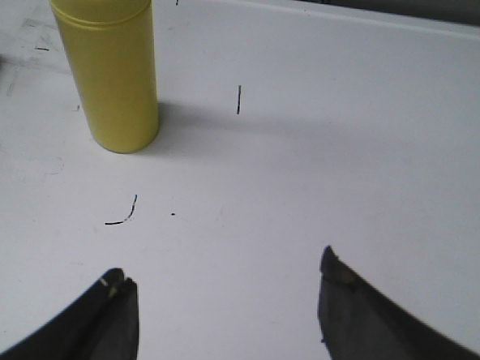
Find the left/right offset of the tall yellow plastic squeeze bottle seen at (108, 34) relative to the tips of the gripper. left by 7.3 cm
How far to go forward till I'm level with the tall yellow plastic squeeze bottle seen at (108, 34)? 16.8 cm
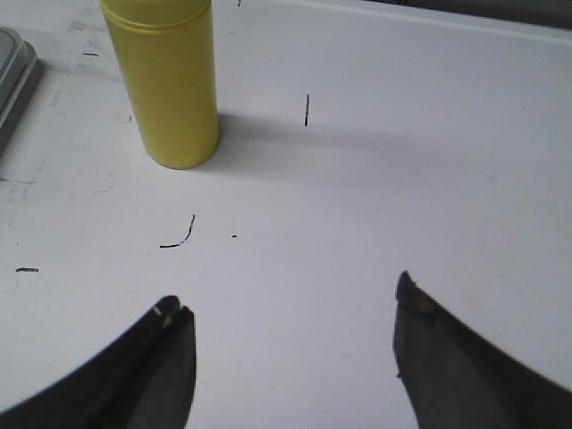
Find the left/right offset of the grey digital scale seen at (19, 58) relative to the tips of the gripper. left by 22.1 cm
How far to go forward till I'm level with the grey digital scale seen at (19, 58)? 28.2 cm
